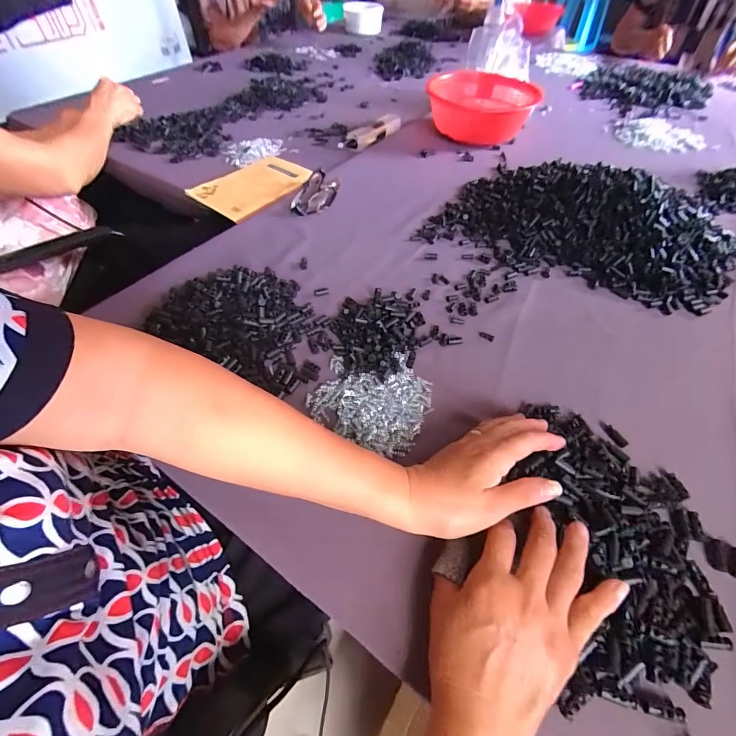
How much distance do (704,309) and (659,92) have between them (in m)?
0.947

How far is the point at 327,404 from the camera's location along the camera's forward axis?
391mm

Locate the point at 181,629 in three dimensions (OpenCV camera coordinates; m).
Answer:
(-0.155, 0.218, 0.306)

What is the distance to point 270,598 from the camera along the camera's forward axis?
383 millimetres

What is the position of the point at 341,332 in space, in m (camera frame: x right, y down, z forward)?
(-0.033, -0.043, 0.450)

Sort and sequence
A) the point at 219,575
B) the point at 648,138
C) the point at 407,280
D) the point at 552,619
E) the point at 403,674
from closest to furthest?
the point at 552,619, the point at 403,674, the point at 219,575, the point at 407,280, the point at 648,138

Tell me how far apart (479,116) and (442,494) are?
2.614 ft

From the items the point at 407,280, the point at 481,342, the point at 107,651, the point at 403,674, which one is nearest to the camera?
the point at 107,651

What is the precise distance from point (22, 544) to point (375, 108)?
3.821 ft

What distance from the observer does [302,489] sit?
27.9cm

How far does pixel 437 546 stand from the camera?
0.975 ft

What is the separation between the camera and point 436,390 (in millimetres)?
411

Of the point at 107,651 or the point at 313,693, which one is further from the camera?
the point at 313,693

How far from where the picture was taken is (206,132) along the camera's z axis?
86.6cm

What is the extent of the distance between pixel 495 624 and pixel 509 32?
1196 millimetres

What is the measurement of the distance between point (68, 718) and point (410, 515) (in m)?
0.206

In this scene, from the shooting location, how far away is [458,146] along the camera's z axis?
80.3cm

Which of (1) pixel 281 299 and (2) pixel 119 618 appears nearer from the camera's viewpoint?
(2) pixel 119 618

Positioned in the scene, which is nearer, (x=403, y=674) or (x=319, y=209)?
(x=403, y=674)

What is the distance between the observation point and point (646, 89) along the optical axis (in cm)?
103.6

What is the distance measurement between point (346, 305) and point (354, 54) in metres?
1.363

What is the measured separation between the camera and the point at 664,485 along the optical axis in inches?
13.68

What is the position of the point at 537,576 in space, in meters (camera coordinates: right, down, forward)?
(0.116, 0.143, 0.251)
